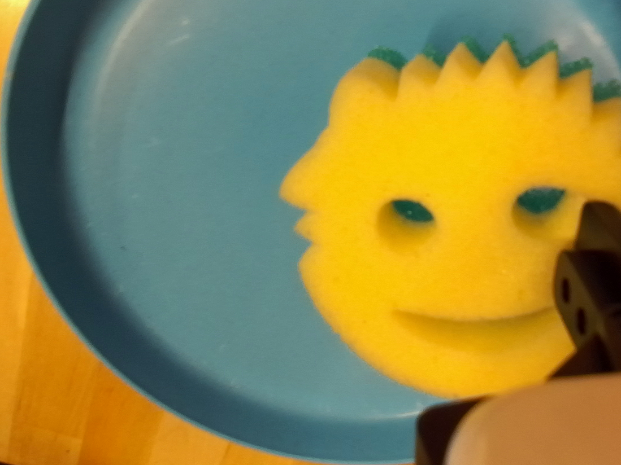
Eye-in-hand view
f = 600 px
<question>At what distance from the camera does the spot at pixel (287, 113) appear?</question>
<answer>22.7 cm</answer>
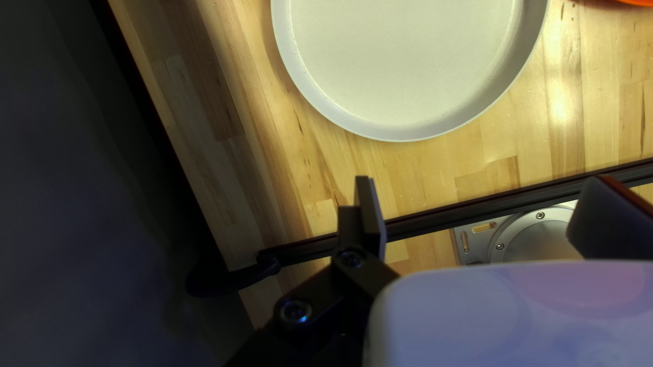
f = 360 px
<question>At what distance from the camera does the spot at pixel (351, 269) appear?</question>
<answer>9.9 cm</answer>
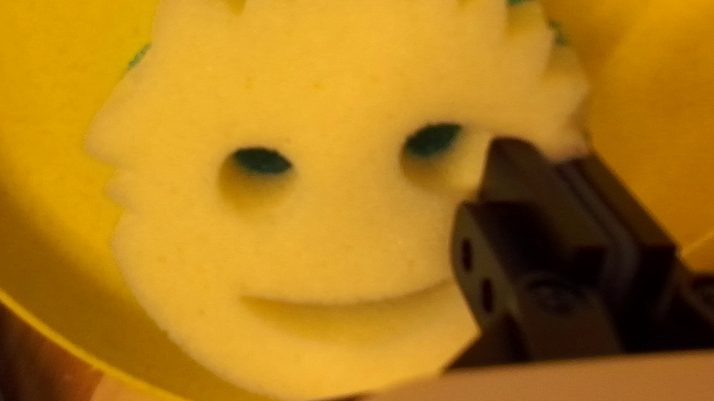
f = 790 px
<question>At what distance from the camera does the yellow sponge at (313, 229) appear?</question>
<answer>16.2 cm</answer>
